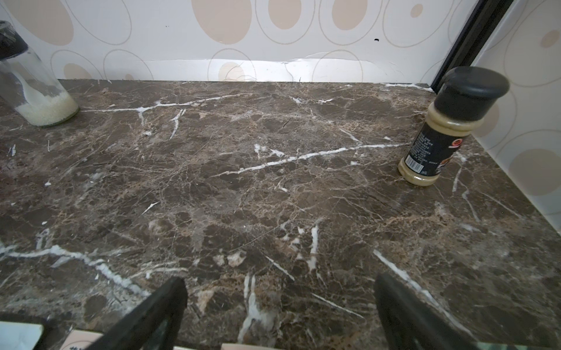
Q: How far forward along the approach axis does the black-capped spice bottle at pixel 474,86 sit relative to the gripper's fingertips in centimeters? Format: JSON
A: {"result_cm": 9.6}
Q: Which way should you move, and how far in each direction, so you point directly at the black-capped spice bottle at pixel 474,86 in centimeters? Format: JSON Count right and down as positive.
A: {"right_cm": 14.4, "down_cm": -7.7}
